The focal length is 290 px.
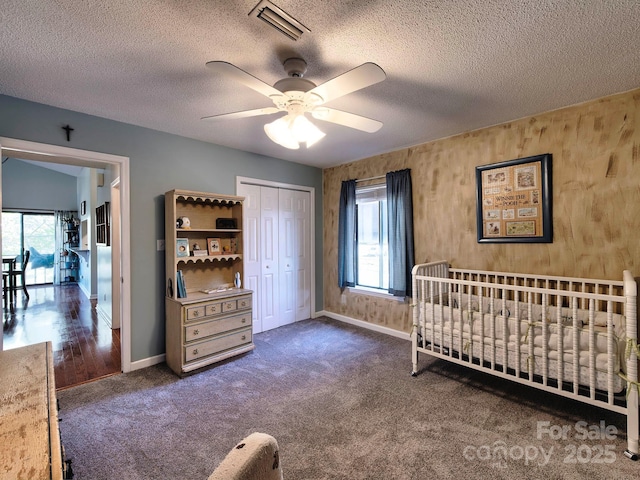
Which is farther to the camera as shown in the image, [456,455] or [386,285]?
[386,285]

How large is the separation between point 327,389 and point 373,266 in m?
2.00

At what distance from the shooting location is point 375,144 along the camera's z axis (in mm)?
3488

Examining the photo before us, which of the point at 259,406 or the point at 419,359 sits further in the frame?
the point at 419,359

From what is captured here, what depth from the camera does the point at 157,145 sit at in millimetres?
3006

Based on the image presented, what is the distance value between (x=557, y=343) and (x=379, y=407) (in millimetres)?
1311

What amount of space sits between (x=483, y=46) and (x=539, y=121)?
55.2 inches

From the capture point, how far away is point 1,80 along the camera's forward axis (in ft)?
6.61

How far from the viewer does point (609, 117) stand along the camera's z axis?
2312 mm

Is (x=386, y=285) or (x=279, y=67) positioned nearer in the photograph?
(x=279, y=67)

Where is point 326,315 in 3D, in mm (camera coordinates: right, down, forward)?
(103, 1198, 4668)

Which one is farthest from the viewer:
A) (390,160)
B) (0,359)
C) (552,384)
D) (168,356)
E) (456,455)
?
(390,160)

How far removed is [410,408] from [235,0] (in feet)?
8.90

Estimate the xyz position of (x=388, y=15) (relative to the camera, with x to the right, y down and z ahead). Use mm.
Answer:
(337, -1106, 1449)

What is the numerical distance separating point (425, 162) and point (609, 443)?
2.76 metres

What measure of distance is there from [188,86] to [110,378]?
2.62m

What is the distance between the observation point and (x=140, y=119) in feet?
8.91

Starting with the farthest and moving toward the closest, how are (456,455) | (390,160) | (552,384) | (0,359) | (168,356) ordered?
(390,160) > (168,356) > (552,384) > (456,455) > (0,359)

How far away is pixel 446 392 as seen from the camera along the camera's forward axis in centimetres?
240

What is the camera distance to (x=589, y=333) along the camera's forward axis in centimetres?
186

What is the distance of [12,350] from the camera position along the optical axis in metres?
1.46

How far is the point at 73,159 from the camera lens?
2.70 metres

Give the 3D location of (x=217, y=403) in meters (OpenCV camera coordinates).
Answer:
(-0.80, 1.27, 2.29)
